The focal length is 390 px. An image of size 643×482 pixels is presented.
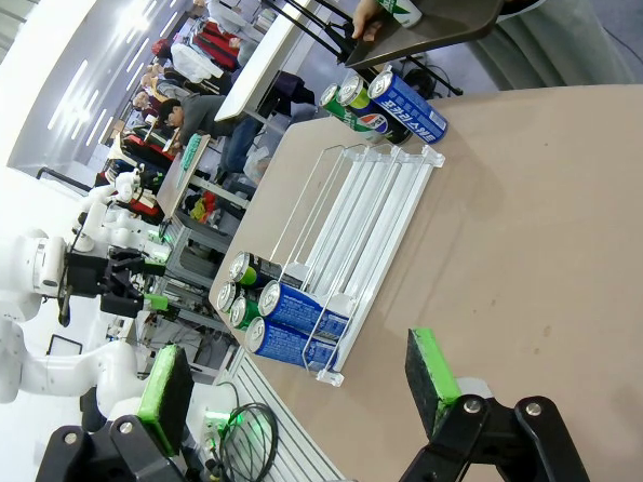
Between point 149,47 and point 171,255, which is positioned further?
point 149,47

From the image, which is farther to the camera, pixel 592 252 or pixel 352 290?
pixel 352 290

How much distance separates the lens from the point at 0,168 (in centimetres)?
238.8

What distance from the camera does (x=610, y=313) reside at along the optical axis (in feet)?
0.968

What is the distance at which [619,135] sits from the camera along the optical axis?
34.0 centimetres

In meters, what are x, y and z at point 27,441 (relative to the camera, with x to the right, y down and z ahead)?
(-2.026, 1.390, 1.888)

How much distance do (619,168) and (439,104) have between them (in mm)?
358

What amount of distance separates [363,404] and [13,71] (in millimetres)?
4011

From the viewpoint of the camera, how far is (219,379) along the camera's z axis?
46.05 inches

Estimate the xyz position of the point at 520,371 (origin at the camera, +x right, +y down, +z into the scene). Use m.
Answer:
(0.204, 0.133, 0.350)

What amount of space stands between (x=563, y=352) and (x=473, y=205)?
0.232 m

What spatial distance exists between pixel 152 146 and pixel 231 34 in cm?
173.5

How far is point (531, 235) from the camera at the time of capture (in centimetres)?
40.4

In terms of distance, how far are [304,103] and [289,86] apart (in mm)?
238

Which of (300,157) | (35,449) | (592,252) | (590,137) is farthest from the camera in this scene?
(35,449)

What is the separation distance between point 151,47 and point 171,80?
0.776 metres

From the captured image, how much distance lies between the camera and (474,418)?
0.298ft

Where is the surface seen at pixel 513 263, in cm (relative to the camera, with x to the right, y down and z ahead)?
(21.9, 2.5, 41.0)

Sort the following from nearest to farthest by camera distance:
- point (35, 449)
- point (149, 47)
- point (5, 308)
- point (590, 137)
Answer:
point (590, 137) → point (5, 308) → point (35, 449) → point (149, 47)

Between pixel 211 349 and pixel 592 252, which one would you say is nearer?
pixel 592 252

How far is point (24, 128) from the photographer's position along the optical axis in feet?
9.021

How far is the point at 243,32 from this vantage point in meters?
3.744

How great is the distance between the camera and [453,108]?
596 mm
